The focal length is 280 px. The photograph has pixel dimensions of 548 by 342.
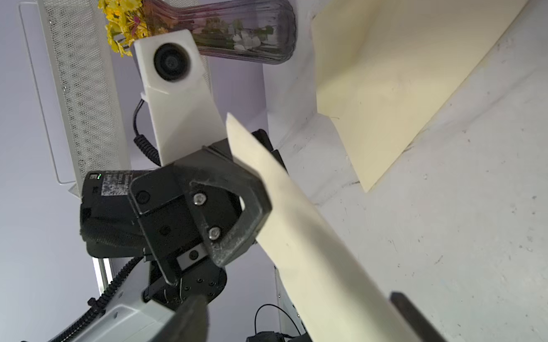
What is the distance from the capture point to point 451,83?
192 millimetres

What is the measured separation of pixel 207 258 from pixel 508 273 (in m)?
0.202

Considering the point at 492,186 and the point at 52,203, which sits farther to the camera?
the point at 52,203

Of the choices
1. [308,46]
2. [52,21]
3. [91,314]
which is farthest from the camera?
[52,21]

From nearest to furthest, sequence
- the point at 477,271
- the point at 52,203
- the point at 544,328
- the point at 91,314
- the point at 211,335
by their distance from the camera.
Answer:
the point at 544,328
the point at 477,271
the point at 91,314
the point at 52,203
the point at 211,335

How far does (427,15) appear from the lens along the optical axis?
201mm

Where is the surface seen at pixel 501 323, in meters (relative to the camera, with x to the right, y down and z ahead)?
(0.160, 0.099, 0.193)

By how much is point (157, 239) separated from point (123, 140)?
1.546ft

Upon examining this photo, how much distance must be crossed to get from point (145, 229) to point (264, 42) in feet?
1.151

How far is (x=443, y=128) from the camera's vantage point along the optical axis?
8.14 inches

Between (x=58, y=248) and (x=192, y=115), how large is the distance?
62.1 centimetres

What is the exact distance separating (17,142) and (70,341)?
0.433 metres

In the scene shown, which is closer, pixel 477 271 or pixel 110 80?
pixel 477 271

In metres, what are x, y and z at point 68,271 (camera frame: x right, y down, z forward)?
(-0.439, 0.198, 0.648)

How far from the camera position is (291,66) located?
18.83 inches

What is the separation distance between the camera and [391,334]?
0.242 feet

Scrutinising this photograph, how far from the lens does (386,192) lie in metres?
0.286

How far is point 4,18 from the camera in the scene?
20.30 inches

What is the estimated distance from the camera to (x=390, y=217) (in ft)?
0.938

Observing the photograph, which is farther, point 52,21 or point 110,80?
point 110,80

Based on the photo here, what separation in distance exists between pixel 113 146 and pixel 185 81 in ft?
1.527

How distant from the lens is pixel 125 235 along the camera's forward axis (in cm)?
24.2

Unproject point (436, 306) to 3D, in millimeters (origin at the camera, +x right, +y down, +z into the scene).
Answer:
(146, 112, 247)
